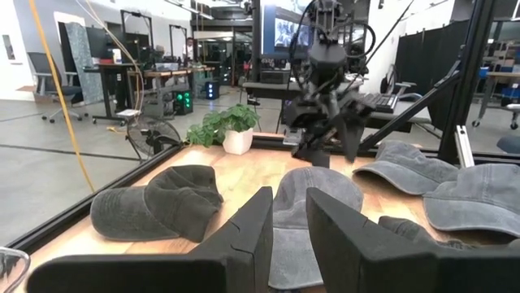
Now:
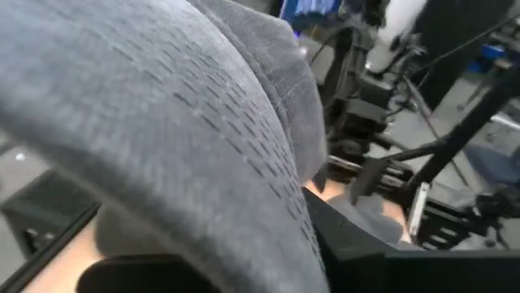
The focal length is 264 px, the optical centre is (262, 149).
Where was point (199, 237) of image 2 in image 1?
moved
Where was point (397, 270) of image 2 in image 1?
on the gripper
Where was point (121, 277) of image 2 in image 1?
on the gripper
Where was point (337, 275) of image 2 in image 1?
on the gripper
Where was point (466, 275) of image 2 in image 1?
on the gripper
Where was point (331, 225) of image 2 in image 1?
on the gripper
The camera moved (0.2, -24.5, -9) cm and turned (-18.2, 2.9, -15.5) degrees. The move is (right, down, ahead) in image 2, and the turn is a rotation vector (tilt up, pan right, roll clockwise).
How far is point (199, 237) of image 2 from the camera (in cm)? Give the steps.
Match in image 1: it moved, so can't triangulate
Depth ≈ 4.8 cm
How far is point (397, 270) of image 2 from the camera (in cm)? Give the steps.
Match in image 1: it moves with the camera, so can't triangulate
Depth ≈ 3.5 cm
